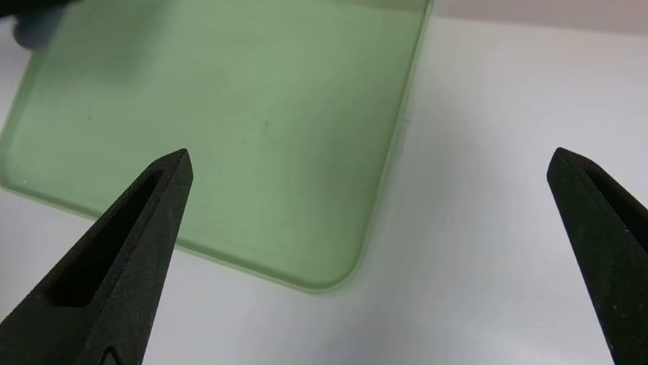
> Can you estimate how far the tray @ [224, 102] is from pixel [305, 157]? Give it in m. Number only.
0.091
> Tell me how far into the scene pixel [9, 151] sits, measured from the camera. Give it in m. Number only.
0.461
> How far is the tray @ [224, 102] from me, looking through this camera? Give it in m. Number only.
0.395
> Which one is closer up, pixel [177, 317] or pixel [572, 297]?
pixel [572, 297]
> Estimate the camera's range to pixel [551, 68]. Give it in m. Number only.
0.323
